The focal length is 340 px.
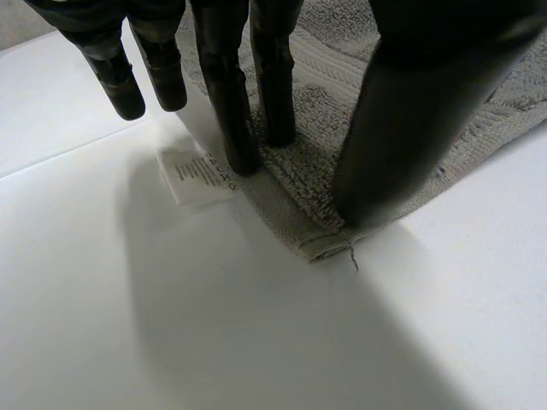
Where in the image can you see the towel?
(325, 102)

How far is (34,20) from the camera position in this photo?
585mm

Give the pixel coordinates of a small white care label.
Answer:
(195,175)
